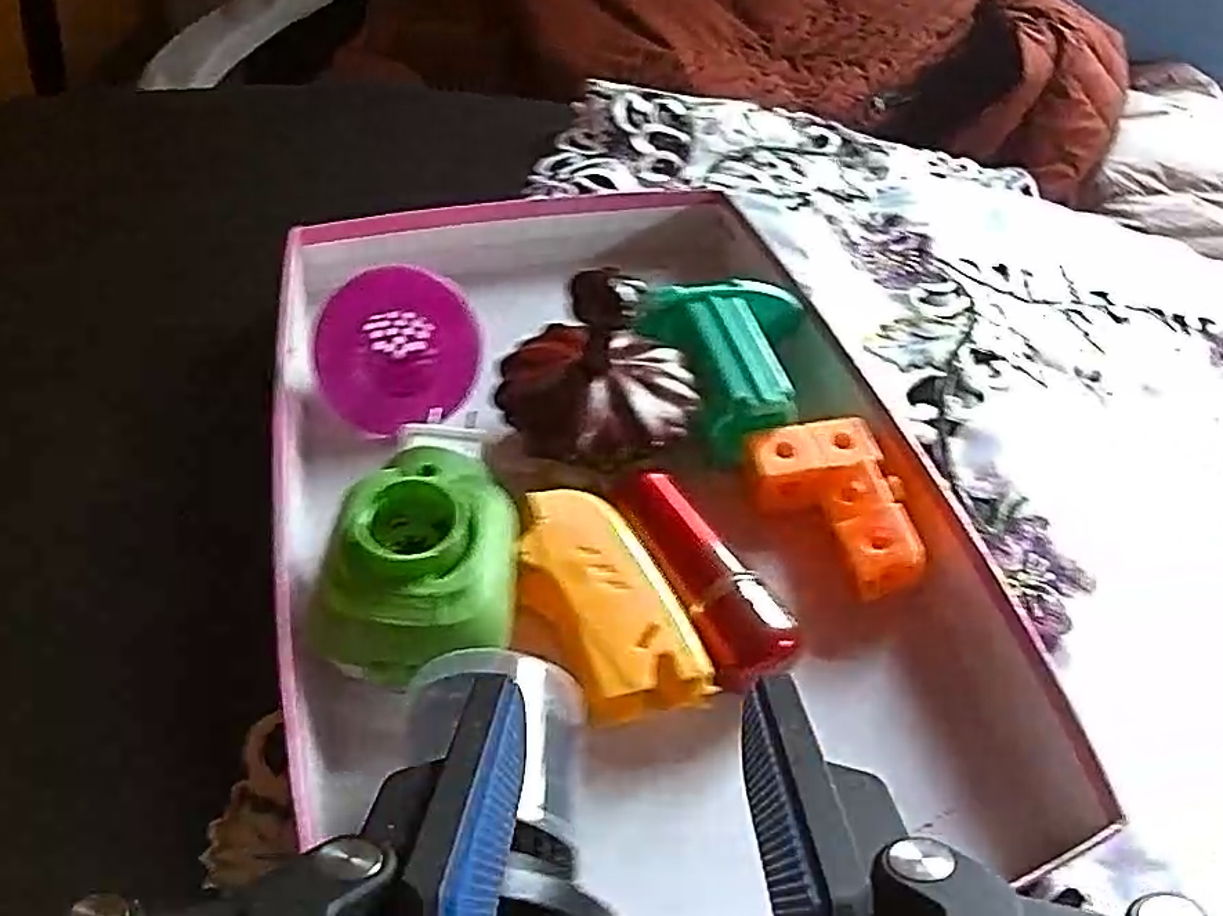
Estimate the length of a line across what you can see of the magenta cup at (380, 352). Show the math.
Physical size ≈ 5.6 cm
Endpoints: (314, 372), (477, 323)
Apparent size = √((477 − 314)² + (372 − 323)²) = 170 px
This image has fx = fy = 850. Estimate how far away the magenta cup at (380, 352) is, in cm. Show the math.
Distance = focal length × physical size ÷ apparent size = 850 × 5.6 ÷ 170 = 28.0 cm
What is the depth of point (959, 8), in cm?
70.6
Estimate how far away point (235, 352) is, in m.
0.308
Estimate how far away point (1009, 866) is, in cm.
19.4
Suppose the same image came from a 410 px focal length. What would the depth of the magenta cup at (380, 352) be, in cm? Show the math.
Distance = focal length × physical size ÷ apparent size = 410 × 5.6 ÷ 170 = 13.5 cm
